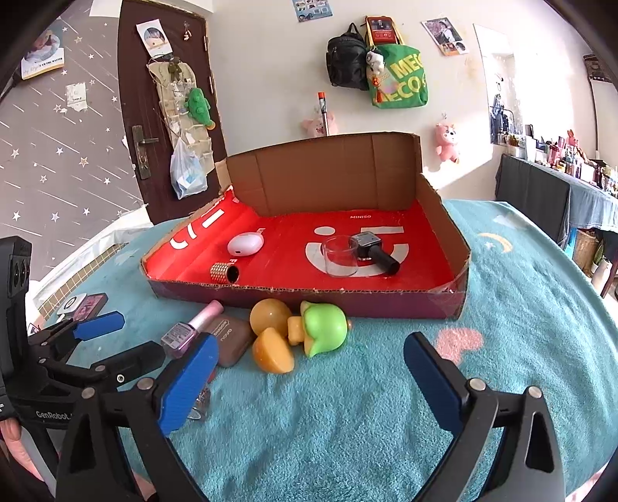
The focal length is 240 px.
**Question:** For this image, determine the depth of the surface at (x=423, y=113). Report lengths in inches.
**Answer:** 40.7

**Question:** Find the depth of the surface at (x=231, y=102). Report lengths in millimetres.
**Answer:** 1205

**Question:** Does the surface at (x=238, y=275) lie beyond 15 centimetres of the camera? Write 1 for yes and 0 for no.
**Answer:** 1

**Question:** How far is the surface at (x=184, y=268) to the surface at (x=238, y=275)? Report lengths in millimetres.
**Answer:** 90

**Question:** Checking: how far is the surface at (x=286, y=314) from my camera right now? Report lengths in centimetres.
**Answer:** 20.0

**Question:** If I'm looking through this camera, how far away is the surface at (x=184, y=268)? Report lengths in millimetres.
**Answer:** 300

